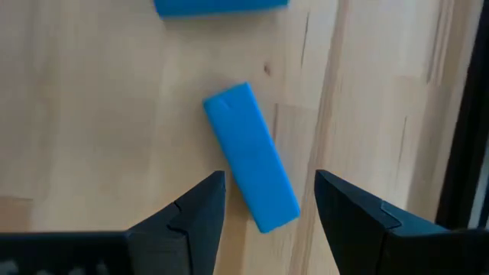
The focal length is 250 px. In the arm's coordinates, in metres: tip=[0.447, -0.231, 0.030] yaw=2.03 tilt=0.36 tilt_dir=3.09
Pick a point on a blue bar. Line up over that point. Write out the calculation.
Blue bar: pixel (250, 156)
Where the gripper would land: (264, 172)
Offset right in the image ≈ -0.007 m
Offset up in the image ≈ 0.008 m
Image right, in the arm's axes = (cos(yaw), sin(yaw)) = (cos(2.03), sin(2.03)) = (-0.443, 0.896)
Image up, in the arm's axes = (-sin(yaw), cos(yaw)) = (-0.896, -0.443)
Move = offset right × image right + offset up × image up = -0.007 × (-0.443, 0.896) + 0.008 × (-0.896, -0.443) = (-0.004, -0.010) m
Target = tip + move = (0.447, -0.231) + (-0.004, -0.010) = (0.443, -0.241) m
Distance to move = √((-0.004)² + (-0.010)²) = 0.011 m
Lined up before the move (within 0.02 m)? 0.011 < 0.02, so yes
